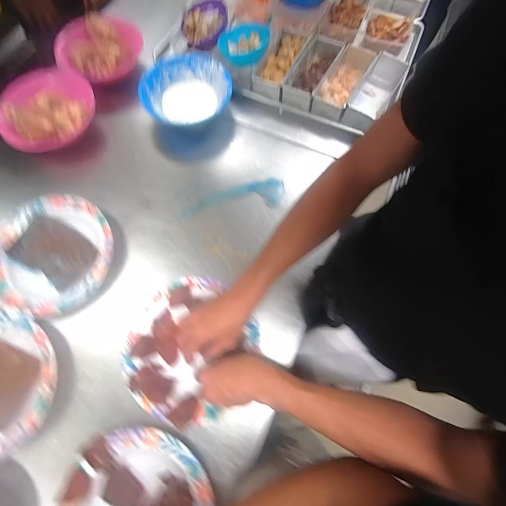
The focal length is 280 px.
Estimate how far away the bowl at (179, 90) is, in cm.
68.6
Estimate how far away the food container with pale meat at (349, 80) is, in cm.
71.6
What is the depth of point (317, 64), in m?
0.691
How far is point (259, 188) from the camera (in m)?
0.609
